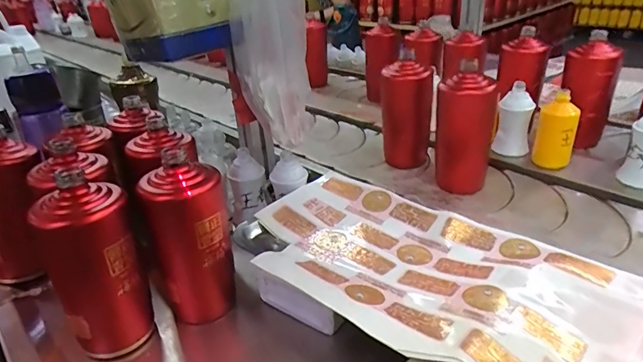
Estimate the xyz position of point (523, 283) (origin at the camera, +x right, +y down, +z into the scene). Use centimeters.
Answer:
(20.3, 10.3, 42.3)

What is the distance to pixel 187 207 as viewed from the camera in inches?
15.99

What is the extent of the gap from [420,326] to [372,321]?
0.044 meters

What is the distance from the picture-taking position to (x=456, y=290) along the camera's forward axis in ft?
1.388

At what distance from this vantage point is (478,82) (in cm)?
58.4

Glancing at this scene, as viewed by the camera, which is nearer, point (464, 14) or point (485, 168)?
point (485, 168)

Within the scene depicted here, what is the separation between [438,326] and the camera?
1.240 feet

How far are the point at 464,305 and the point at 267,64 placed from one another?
1.176 ft

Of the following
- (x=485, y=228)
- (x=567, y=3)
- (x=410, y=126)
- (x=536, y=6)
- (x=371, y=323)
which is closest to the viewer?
(x=371, y=323)

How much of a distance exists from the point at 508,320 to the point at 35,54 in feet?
3.585

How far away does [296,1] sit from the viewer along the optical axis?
0.570 meters

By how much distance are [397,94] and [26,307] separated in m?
0.590

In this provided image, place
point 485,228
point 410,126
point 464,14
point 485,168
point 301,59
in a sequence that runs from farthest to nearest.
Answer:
point 464,14 → point 410,126 → point 485,168 → point 301,59 → point 485,228

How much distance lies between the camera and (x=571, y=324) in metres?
0.385

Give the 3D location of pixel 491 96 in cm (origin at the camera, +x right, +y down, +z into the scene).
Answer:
(23.5, -11.7, 58.4)

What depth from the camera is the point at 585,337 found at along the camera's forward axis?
0.373m

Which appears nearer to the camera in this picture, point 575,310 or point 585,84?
point 575,310

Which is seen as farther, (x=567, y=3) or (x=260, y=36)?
(x=567, y=3)

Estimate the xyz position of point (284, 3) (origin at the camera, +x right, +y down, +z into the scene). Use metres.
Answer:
(-0.047, -0.225, 0.537)

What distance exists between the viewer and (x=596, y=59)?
26.78 inches

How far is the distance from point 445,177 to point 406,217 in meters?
0.131

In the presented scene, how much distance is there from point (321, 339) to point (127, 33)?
0.406 m

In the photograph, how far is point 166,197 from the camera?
1.314 ft
